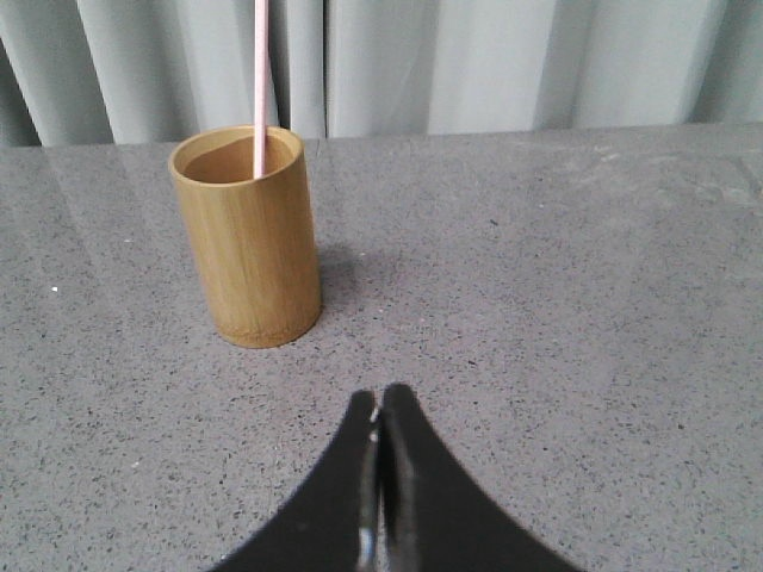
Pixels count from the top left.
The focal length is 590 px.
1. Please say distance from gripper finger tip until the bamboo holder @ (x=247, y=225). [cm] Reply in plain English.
The straight-line distance between the gripper tips and the bamboo holder is 24.2 cm.
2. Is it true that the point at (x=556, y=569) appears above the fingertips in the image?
No.
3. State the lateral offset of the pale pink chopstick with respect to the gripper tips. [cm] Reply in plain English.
Seen from the wrist camera, the pale pink chopstick is offset from the fingertips by 8.2 cm to the left.
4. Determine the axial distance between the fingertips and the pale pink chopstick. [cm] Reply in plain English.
The along-axis distance from the fingertips to the pale pink chopstick works out to 29.7 cm.
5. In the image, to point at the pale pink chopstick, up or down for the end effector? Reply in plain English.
Pointing the TCP at the pale pink chopstick means moving it in the image up.
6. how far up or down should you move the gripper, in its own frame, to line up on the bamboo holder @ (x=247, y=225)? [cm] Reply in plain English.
In gripper coordinates, the vertical correction needed to align with the bamboo holder @ (x=247, y=225) is 2.3 cm down.
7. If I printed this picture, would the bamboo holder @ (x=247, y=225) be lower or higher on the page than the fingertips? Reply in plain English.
The bamboo holder @ (x=247, y=225) is higher in the picture.
